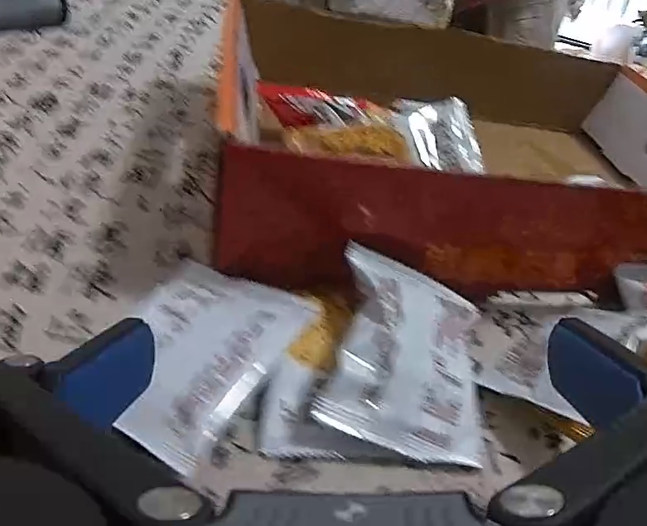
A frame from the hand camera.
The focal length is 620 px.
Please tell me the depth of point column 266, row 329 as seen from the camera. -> The depth is 22.5 centimetres.
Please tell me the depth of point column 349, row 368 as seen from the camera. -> The depth is 20.7 centimetres.
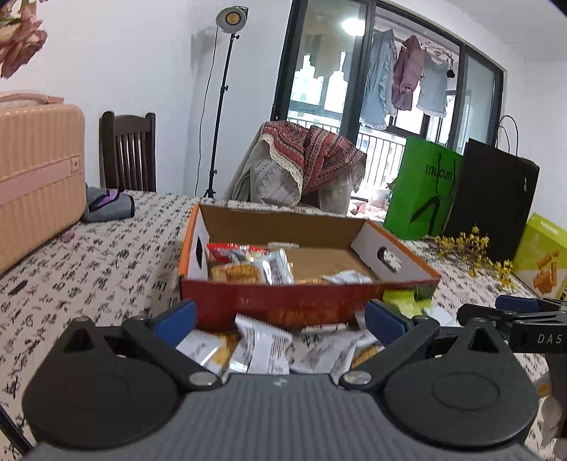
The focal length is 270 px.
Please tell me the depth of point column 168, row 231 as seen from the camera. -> The depth is 47.3 centimetres.
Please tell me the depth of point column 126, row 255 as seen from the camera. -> The depth is 36.4 centimetres.
